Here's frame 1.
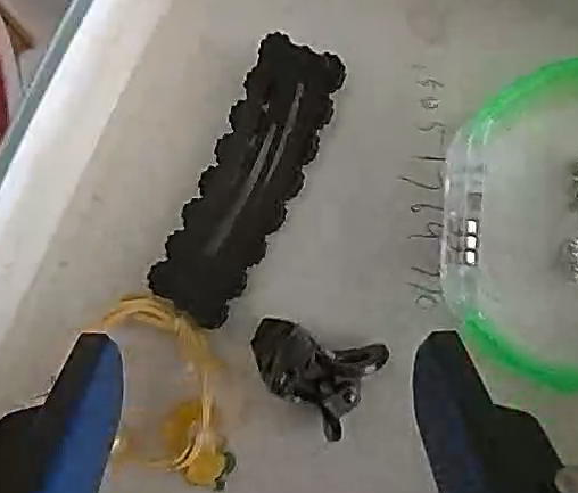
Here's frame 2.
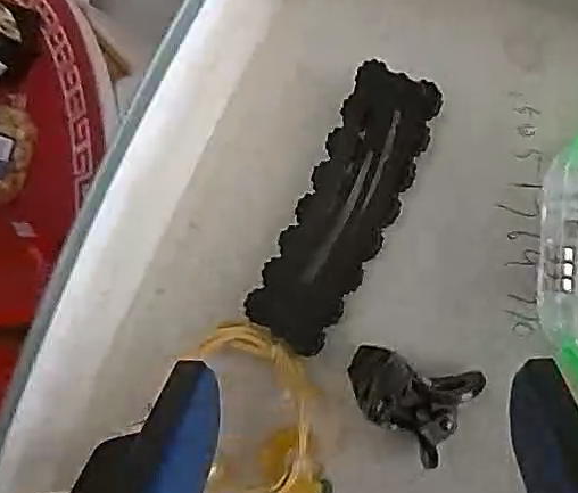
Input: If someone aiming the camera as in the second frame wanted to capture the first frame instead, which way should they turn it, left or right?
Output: Right
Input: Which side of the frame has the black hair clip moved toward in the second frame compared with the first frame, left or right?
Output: Right
